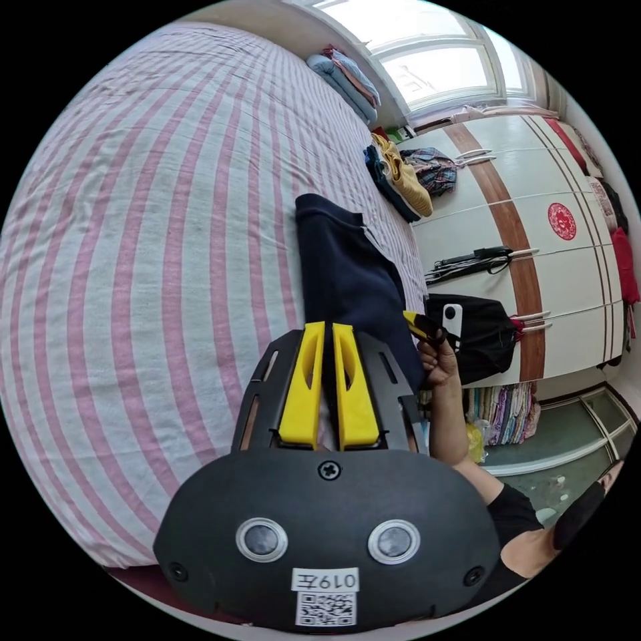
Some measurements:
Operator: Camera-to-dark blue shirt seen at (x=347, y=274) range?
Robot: Around 24.8 cm
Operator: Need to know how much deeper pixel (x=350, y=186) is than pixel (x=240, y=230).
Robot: Around 23.8 cm
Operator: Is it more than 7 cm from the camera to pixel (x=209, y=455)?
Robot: Yes
